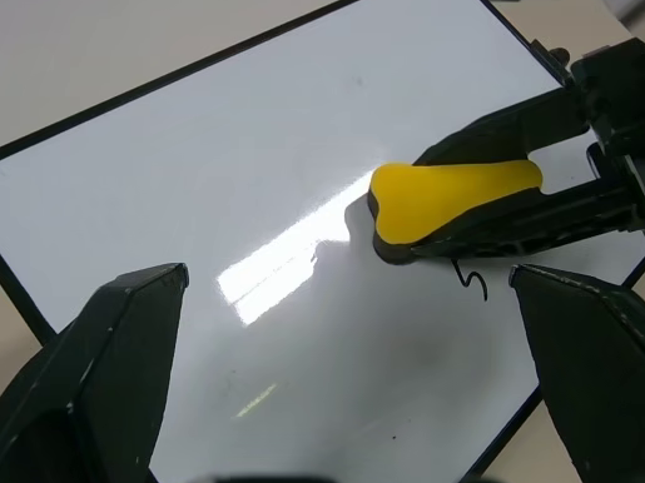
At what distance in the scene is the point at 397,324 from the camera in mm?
181

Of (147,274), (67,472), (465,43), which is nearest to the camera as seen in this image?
(67,472)

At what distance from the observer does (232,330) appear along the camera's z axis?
16.5 centimetres

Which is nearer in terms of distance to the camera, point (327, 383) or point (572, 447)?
point (572, 447)

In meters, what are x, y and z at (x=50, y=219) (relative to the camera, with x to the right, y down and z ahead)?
(-0.086, -0.007, 0.154)

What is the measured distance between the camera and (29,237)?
0.490 feet

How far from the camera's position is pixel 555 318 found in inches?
3.54

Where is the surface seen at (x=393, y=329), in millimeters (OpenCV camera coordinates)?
(26, 32, 180)

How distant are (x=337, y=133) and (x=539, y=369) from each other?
13.8 centimetres

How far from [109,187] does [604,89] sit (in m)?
0.165

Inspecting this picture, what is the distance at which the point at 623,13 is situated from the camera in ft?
0.362

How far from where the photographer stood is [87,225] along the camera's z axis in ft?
0.519

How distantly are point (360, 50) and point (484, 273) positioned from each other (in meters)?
0.115

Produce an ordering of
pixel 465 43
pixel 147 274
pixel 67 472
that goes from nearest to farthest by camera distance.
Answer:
pixel 67 472 → pixel 147 274 → pixel 465 43

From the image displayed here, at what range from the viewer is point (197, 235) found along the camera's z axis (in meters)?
0.173

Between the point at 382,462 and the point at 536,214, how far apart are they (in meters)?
0.094

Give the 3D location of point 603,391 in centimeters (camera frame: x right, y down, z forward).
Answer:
(4.3, 2.3, 7.5)

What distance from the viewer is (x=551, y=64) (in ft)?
0.820

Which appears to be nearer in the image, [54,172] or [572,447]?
[572,447]

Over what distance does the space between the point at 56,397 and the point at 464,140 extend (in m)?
0.158

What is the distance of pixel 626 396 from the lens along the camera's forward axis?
2.76 inches

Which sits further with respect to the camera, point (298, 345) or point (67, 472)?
point (298, 345)

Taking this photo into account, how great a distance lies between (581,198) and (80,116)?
0.567 ft
